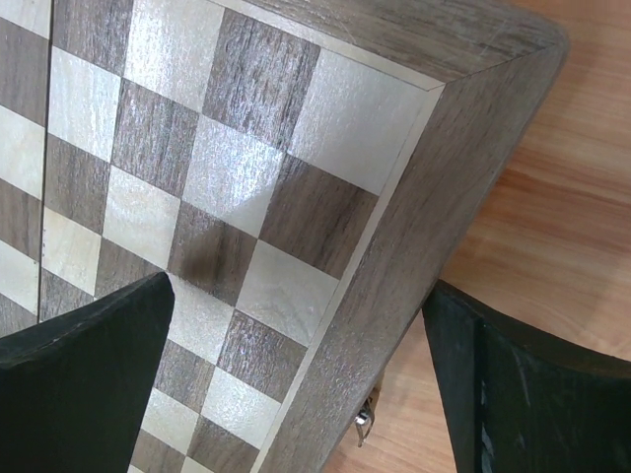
Measured from the camera, the farther of the surface at (495, 51) and the surface at (236, 105) is the surface at (236, 105).
Comparing how far the surface at (507, 420) and the surface at (246, 89) are from the camera, the nearer is the surface at (507, 420).
Comparing the surface at (327, 40) and the surface at (217, 236), the smaller distance from the camera belongs to the surface at (327, 40).
Measured point to point, the surface at (246, 89) and the surface at (217, 236) are 5.0 cm apart.
Judging by eye, the surface at (374, 95) is 11.5 cm from the camera.
The Euclidean distance from the surface at (327, 40) to the surface at (374, 95) measures 1.9 cm.
Taking depth into account, the surface at (495, 51) and the surface at (236, 105) are 7.3 cm apart.
